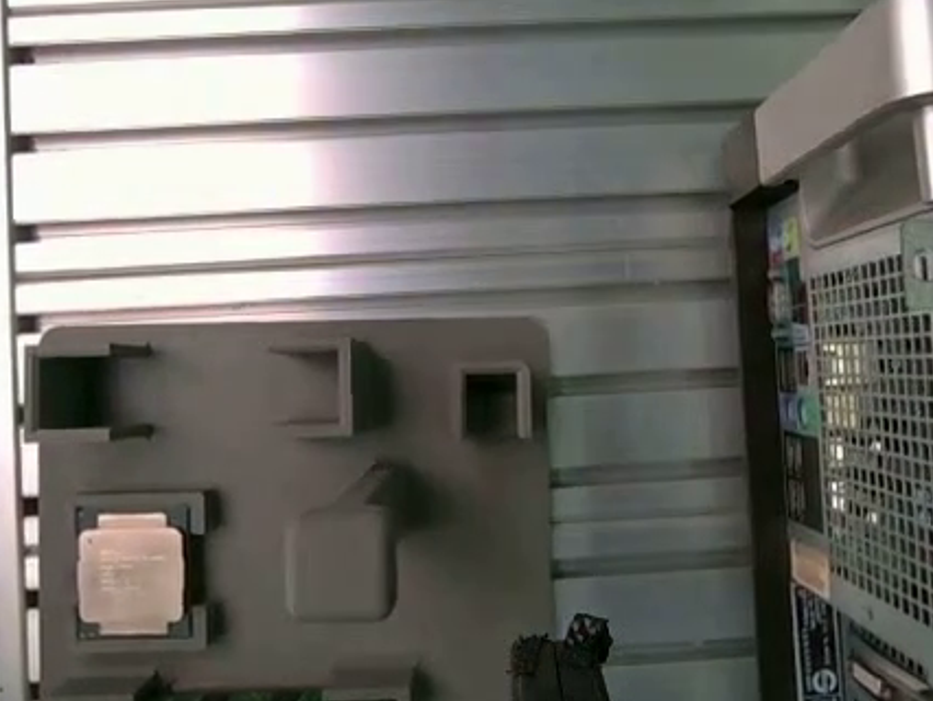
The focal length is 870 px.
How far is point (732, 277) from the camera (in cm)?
37.3
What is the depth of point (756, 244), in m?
0.368
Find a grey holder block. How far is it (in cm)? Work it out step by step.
Pixel: (340, 544)
Opposite edges: (285, 543), (395, 543)
Size in pixels = 395 − 285 = 110 px
Real size ≈ 2.9 cm
Distance = focal length × real size ÷ size in pixels = 870 × 2.9 ÷ 110 = 22.9 cm
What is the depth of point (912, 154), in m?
0.236
